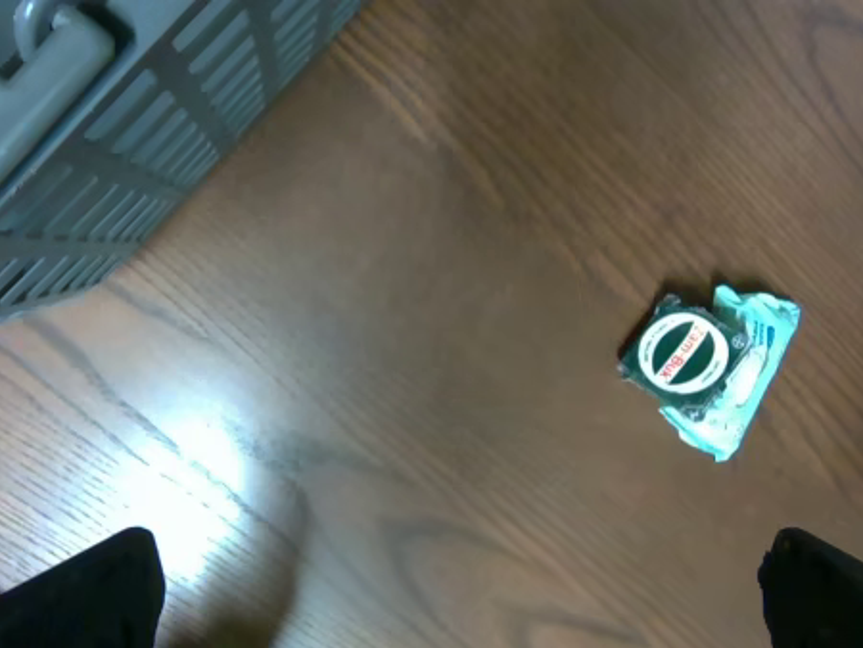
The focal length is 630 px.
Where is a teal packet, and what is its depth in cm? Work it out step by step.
Location: (731, 346)
Edge pixels: (670, 422), (735, 291)
Size in the image = √((735 − 670)² + (422 − 291)²) = 146 px
Actual size ≈ 10.2 cm
Distance from the camera = focal length × actual size / size in the image = 630 × 10.2 / 146 = 44.0 cm
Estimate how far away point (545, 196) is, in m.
0.418
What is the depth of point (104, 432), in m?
0.379
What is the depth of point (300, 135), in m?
0.384
